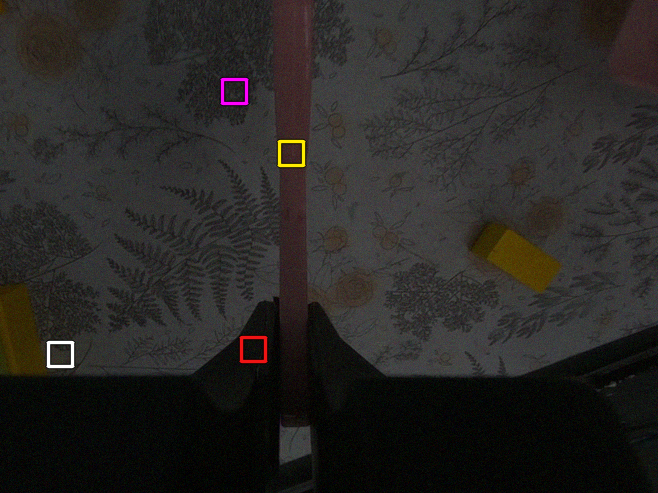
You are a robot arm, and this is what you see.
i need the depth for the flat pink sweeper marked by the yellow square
11.7 cm.
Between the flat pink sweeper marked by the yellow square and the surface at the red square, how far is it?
5.2 cm.
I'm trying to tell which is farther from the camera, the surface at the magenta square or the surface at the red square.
The surface at the magenta square.
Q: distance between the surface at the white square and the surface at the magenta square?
22.4 cm.
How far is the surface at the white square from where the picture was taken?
30.4 cm.
